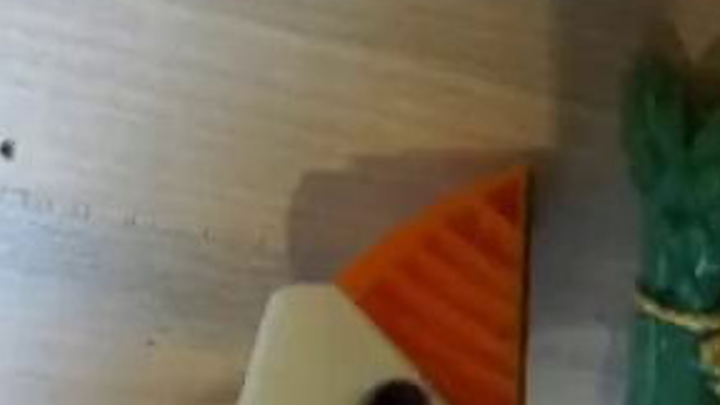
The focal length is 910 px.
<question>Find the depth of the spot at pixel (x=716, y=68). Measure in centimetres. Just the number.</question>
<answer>15.2</answer>
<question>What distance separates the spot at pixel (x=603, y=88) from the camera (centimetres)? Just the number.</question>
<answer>15.5</answer>
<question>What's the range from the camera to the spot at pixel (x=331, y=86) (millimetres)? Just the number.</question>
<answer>161</answer>
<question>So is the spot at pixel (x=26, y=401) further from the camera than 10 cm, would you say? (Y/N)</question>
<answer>Y</answer>
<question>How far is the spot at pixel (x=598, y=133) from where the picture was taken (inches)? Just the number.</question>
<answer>6.3</answer>
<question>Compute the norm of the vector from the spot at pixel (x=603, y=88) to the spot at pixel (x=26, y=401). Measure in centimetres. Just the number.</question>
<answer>13.1</answer>
